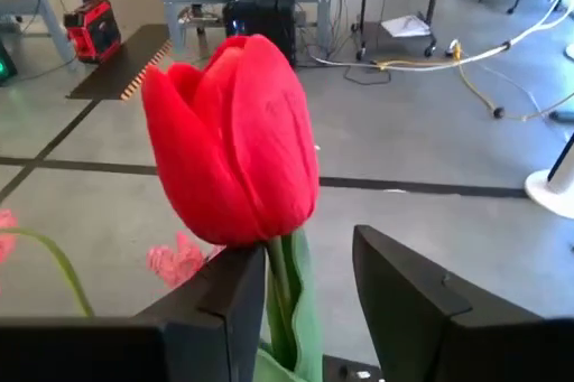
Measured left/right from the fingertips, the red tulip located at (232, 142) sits 2 centimetres to the left.
